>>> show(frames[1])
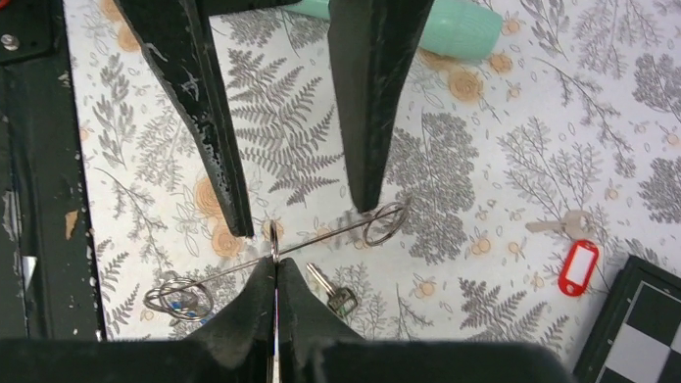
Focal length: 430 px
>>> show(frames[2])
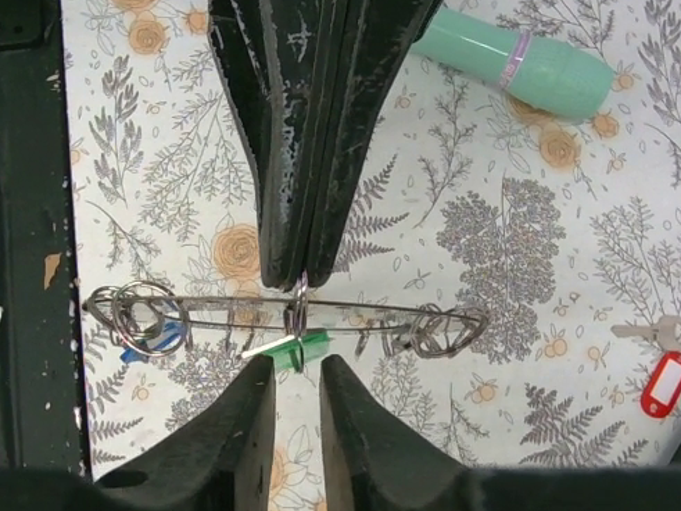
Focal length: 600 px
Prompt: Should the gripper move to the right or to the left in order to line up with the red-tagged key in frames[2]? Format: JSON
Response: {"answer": "right"}

